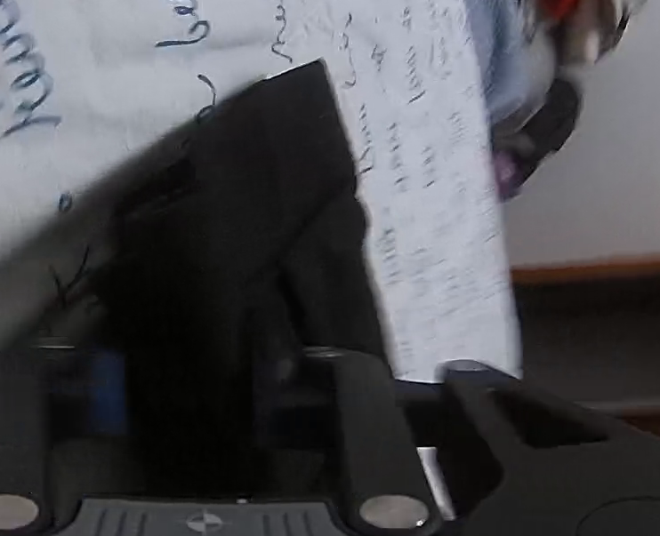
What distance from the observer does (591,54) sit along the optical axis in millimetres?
2061

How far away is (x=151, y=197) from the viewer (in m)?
0.165

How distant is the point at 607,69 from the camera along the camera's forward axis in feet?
7.804

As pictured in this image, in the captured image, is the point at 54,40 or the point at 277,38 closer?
the point at 54,40

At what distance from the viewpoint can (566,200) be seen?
8.584ft

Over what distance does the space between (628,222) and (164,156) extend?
8.888 feet

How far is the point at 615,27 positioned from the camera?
1.996 m

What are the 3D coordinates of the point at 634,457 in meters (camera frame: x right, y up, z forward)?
(0.039, -0.024, 0.075)

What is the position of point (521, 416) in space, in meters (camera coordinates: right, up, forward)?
(0.028, -0.022, 0.092)

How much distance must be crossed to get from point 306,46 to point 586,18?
2052 millimetres

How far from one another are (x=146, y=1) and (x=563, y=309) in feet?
14.111

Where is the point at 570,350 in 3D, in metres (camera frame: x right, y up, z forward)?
(1.573, -0.567, 4.109)

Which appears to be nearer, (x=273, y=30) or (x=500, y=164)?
(x=273, y=30)

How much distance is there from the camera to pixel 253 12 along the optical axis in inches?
9.02

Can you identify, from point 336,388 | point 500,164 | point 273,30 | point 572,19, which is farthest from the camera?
point 500,164

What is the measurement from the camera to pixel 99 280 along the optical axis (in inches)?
5.76

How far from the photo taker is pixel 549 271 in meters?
2.743

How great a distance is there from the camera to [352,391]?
0.093 m

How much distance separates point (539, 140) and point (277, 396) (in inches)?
94.89

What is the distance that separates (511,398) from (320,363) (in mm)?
31

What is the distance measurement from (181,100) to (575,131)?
2.585 meters

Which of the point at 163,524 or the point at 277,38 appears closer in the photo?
the point at 163,524

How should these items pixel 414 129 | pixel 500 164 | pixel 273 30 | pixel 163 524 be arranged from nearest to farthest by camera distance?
pixel 163 524 < pixel 273 30 < pixel 414 129 < pixel 500 164
